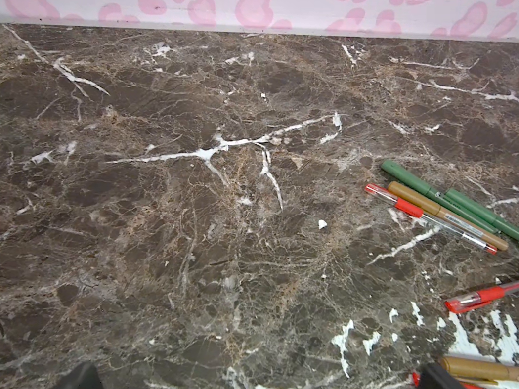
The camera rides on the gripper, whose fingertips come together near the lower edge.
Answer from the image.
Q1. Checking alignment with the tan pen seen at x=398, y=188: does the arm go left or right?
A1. Right

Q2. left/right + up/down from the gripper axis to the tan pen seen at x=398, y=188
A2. Right: 15.6 cm, down: 7.6 cm

